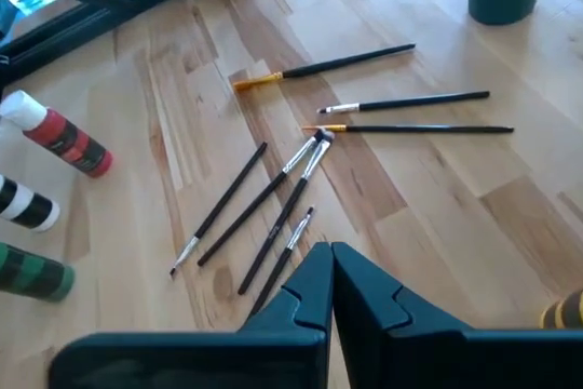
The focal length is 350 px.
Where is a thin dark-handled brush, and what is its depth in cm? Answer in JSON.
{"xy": [311, 69], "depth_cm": 34.7}
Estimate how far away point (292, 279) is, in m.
0.077
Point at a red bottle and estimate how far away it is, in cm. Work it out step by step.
Location: (48, 128)
Edges: (47, 148), (65, 119)
Size in pixels = sqrt((65 - 47)^2 + (148 - 119)^2) = 34 px
Actual size ≈ 3.1 cm
Depth = focal length * actual size / size in pixels = 350 * 3.1 / 34 = 31.9 cm
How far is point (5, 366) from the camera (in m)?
0.290
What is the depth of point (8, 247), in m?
0.265
